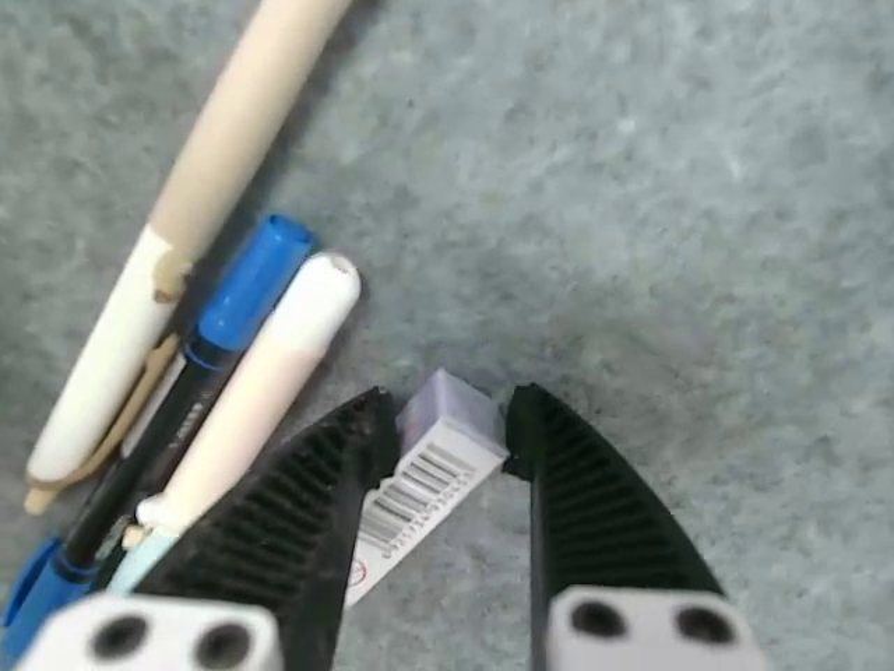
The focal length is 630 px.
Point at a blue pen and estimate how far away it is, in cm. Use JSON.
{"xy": [231, 299], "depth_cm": 11.4}
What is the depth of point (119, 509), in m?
0.134
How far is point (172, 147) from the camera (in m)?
0.111
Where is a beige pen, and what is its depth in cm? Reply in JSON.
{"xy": [211, 183], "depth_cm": 10.4}
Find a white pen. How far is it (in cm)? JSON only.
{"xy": [267, 393], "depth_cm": 12.0}
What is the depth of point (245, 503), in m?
0.097
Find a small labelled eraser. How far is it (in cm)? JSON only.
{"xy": [426, 469], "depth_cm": 12.4}
